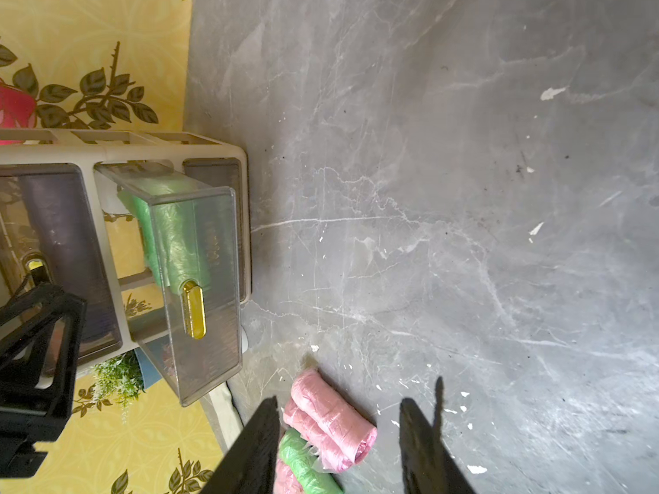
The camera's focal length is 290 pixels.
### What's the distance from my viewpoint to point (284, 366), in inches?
16.5 inches

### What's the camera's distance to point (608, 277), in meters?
0.151 meters

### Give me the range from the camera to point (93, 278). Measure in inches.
11.4 inches

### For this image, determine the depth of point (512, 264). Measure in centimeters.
18.2 centimeters

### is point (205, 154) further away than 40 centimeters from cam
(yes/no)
no

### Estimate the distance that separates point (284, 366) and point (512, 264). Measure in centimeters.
33.3 centimeters

